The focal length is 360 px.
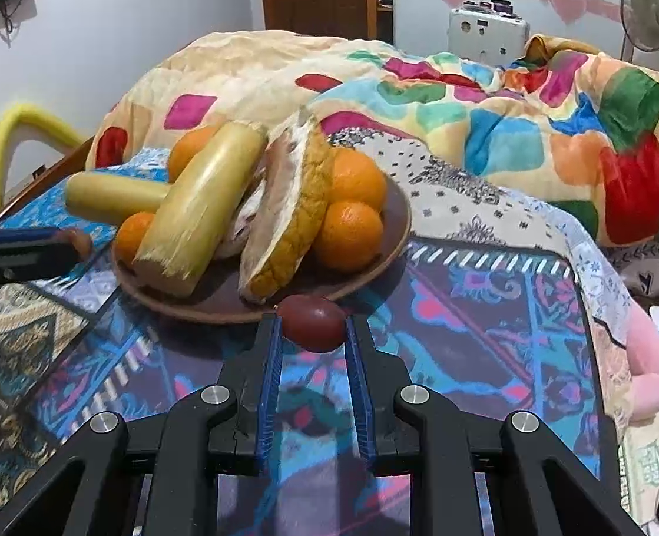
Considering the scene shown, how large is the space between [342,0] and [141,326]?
8.716ft

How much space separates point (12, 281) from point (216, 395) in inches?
4.40

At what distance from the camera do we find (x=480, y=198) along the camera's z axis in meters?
0.270

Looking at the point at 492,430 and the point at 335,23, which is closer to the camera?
the point at 492,430

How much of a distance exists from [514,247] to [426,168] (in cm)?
14.6

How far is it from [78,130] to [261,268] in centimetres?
150.1

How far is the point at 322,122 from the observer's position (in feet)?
1.411

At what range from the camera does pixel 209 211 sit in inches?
6.87

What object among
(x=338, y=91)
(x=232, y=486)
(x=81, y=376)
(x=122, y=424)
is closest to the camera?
(x=122, y=424)

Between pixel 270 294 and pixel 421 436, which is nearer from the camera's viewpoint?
pixel 421 436

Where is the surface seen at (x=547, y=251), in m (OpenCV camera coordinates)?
(0.145, -0.008, 0.211)

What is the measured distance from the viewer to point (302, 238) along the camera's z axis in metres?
0.162

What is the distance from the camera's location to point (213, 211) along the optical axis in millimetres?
177

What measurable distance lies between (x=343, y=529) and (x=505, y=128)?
52.5 centimetres

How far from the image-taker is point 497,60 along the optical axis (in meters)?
1.281

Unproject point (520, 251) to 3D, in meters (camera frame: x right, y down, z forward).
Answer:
(0.124, -0.009, 0.214)

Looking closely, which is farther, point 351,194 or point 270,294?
point 351,194

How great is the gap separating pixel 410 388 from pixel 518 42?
1694 mm

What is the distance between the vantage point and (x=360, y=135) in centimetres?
39.3

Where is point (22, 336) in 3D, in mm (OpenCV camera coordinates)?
(-195, 49, 169)

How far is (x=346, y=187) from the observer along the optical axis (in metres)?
0.199

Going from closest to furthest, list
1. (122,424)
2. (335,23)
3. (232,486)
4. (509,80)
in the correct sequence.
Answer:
(122,424)
(232,486)
(509,80)
(335,23)

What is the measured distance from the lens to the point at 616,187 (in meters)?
0.369
